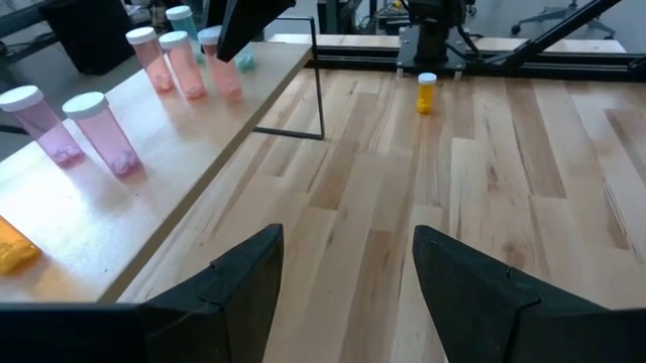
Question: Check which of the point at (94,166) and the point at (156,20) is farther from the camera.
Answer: The point at (156,20)

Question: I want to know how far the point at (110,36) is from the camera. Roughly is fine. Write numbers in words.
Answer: Two hundred seventy-eight centimetres

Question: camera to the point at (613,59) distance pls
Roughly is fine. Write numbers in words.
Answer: Fifty-six centimetres

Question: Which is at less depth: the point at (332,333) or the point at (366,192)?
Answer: The point at (332,333)

